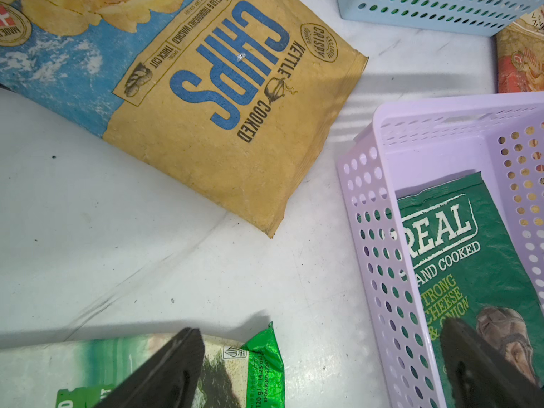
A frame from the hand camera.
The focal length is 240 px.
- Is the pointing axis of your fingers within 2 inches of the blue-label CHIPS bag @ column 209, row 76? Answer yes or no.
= no
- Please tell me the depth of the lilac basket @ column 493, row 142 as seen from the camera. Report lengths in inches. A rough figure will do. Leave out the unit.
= 12
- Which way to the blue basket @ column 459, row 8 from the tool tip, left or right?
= right
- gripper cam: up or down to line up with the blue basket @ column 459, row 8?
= up
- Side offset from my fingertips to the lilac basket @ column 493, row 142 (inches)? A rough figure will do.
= 10 right
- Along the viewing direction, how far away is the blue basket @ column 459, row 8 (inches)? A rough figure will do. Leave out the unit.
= 11
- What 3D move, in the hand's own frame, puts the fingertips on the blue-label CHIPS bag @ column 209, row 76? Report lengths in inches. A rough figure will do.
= 3 left, 3 up, 6 forward
